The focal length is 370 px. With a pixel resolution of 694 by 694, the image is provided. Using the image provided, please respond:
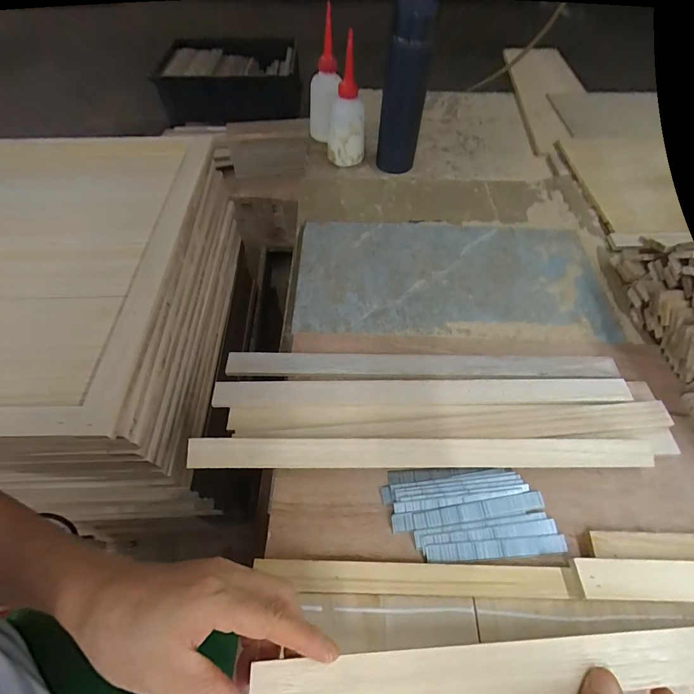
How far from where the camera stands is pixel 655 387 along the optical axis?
1.284 ft

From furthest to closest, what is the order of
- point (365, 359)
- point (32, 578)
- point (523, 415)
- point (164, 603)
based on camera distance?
point (365, 359) > point (523, 415) > point (32, 578) > point (164, 603)

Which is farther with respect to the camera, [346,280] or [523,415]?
[346,280]

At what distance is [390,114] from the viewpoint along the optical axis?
22.29 inches

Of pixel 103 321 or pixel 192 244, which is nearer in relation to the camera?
pixel 103 321

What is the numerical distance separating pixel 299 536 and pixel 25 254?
44.2 cm

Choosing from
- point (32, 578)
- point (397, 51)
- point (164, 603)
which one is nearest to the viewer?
point (164, 603)

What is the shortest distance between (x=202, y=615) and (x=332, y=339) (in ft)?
0.896

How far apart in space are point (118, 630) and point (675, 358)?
545 millimetres

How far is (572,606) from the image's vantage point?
0.903 feet

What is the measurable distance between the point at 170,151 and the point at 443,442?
1.750 feet

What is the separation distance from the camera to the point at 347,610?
0.275 metres

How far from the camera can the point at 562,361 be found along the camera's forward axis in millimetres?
398

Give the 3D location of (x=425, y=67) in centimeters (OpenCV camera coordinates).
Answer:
(11.4, -40.4, 53.4)

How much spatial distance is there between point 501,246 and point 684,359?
24.6 cm

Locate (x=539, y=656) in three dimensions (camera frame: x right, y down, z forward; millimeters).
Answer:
(120, 193, 231)

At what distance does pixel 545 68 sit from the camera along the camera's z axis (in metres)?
0.781

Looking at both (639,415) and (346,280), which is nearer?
(639,415)

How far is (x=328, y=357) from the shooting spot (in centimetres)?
39.9

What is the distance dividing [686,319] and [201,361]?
22.02 inches

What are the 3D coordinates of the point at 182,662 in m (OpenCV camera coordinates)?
(-0.090, 0.171, 0.201)

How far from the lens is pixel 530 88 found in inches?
30.31

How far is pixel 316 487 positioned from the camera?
332 mm
